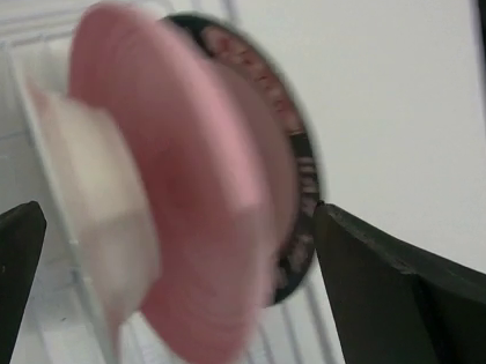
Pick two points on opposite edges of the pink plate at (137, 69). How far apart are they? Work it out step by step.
Physical size ≈ 15.9 cm
Edge pixels: (124, 4), (240, 353)
Size in pixels = sqrt((240 - 124)^2 + (353 - 4)^2) = 368 px
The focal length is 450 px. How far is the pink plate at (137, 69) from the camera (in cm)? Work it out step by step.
Depth = focal length * physical size / size in pixels = 450 * 15.9 / 368 = 19.4 cm
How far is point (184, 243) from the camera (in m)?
0.201
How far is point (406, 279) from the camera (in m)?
0.084
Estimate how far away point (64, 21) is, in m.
0.331
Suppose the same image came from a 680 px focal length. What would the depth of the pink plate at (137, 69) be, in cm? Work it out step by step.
Depth = focal length * physical size / size in pixels = 680 * 15.9 / 368 = 29.4 cm
